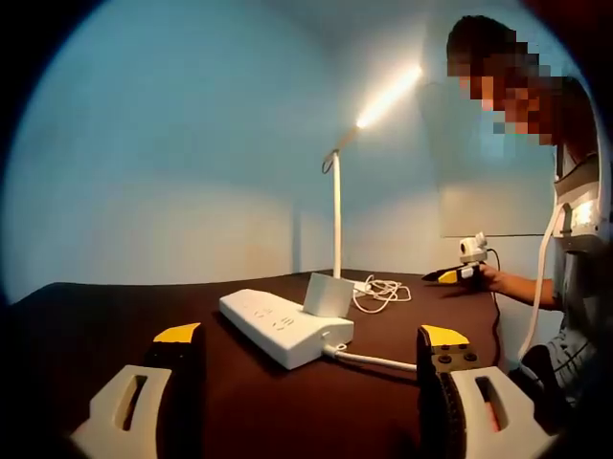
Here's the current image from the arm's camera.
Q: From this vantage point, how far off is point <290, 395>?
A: 12.7 centimetres
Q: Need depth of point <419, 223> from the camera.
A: 73.4 centimetres
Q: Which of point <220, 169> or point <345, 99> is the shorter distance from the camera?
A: point <220, 169>
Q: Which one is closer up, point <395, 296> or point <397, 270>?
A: point <395, 296>
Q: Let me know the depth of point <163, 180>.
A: 45.7 centimetres
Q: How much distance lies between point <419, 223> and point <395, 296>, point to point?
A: 43.5 centimetres
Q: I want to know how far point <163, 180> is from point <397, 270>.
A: 92.3 centimetres
